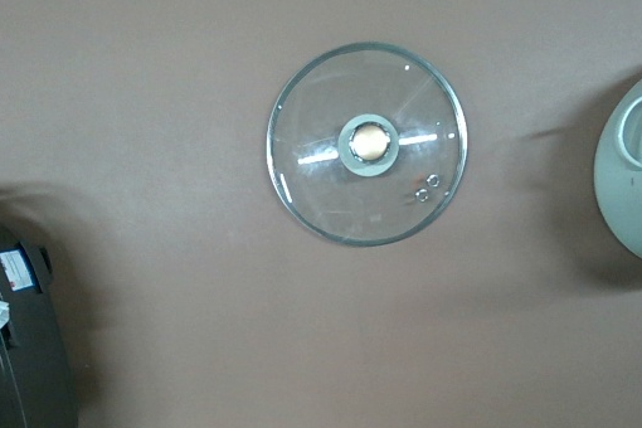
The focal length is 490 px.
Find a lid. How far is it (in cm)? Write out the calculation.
Pixel: (365, 134)
Edges: (366, 43), (366, 244)
Size in pixels = 244 - 43 = 201 px
Physical size ≈ 23.9 cm
Depth = focal length · physical size / size in pixels = 490 · 23.9 / 201 = 58.3 cm
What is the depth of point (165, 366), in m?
0.644
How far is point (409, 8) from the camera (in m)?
0.567
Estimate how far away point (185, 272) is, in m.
0.623
